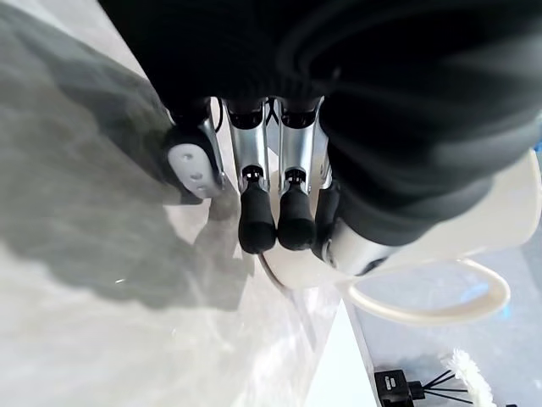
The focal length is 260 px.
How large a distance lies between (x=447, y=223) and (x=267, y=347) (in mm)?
116

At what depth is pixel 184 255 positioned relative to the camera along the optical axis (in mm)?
114

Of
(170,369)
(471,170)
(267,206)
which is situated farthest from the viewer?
(267,206)

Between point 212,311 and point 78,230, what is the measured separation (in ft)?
0.212

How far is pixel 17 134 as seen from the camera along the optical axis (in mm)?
74

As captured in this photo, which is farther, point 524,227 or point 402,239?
point 524,227

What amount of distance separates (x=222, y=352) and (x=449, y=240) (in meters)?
0.117

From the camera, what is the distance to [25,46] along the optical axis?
8.1cm

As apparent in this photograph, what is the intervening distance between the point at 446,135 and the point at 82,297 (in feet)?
0.327

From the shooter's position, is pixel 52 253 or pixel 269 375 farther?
pixel 269 375

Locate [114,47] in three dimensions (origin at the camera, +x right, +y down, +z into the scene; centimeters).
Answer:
(-6.8, -7.3, 11.2)

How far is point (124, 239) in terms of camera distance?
0.092m

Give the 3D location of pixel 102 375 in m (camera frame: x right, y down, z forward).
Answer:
(-0.050, 0.045, 0.076)

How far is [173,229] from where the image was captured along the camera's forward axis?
11.2 centimetres

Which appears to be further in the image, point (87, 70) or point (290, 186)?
point (290, 186)

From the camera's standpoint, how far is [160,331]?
3.70 inches

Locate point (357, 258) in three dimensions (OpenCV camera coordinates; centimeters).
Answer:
(3.2, 1.5, 10.2)

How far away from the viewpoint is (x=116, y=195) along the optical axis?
3.75 inches

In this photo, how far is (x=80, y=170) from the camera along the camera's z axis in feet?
0.284

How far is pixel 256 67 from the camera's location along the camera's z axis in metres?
0.064

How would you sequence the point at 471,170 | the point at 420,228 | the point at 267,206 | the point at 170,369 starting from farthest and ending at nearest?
the point at 267,206, the point at 170,369, the point at 420,228, the point at 471,170

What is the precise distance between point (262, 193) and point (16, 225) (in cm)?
9.2
